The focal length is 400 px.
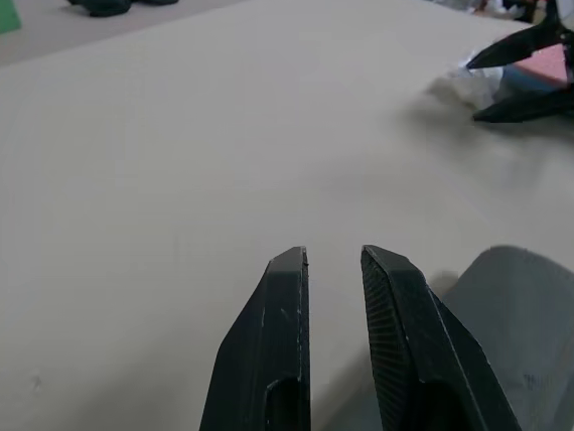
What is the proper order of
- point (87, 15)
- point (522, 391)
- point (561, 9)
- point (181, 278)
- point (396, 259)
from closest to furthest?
point (396, 259) → point (522, 391) → point (181, 278) → point (561, 9) → point (87, 15)

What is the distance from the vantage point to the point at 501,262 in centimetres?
17.6

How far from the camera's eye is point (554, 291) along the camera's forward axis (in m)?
0.165

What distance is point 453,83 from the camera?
36.6 centimetres

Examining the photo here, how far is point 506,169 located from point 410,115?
3.48 inches

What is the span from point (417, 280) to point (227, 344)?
0.037 m

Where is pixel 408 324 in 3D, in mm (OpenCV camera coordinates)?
(20, 18, 65)

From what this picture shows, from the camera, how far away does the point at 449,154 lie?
0.944ft

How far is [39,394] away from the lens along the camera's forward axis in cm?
14.4

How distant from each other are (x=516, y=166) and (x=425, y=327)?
26.5cm

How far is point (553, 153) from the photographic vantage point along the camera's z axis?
297mm

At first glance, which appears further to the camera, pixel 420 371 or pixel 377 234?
pixel 377 234

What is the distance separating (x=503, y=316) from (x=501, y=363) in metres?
0.022

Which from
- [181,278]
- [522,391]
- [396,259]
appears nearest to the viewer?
[396,259]

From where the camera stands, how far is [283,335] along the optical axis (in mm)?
63

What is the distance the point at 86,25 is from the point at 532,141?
18.45 inches

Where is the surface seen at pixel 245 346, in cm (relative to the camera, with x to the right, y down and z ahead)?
(-0.7, 2.1, 6.3)

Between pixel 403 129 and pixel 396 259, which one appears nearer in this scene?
pixel 396 259

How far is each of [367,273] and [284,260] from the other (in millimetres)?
21

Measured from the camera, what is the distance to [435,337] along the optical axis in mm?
63

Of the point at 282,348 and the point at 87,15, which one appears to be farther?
the point at 87,15

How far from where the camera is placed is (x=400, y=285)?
0.073 m

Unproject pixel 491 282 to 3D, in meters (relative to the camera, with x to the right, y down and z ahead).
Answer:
(0.088, 0.029, 0.168)
